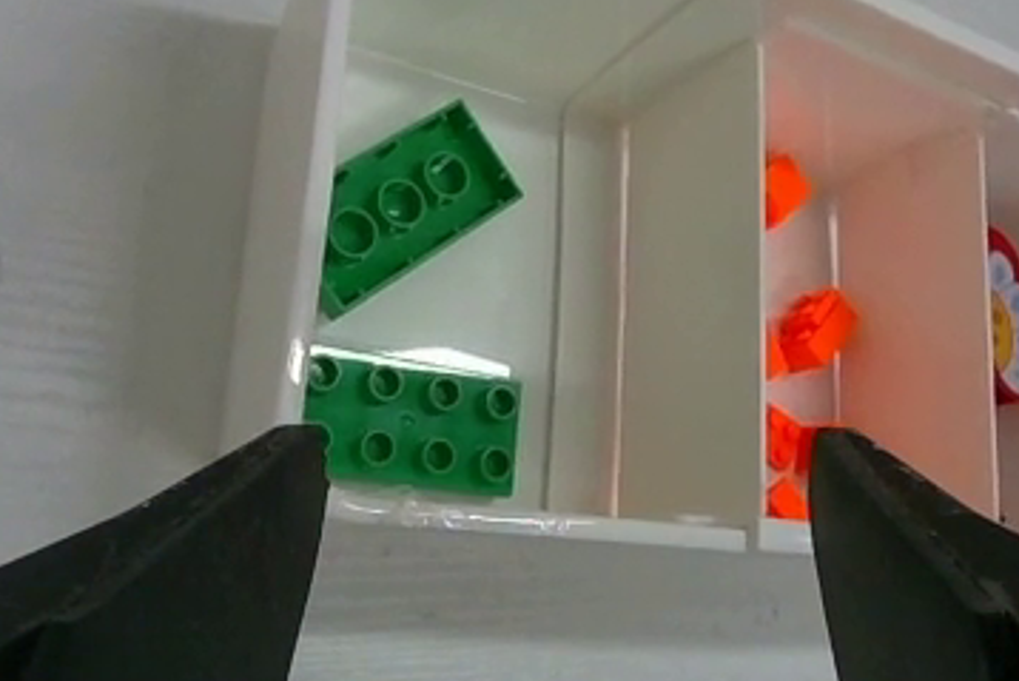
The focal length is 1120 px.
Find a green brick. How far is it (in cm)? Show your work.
Position in the image: (431, 183)
Opposite edges: (361, 155), (426, 258)
Size in pixels = sqrt((426 - 361)^2 + (258 - 155)^2) = 122 px
True size: about 3.1 cm
Distance from the camera = focal length * true size / size in pixels = 1120 * 3.1 / 122 = 28.5 cm
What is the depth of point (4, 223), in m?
0.246
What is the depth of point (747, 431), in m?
0.268
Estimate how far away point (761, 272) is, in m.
0.274
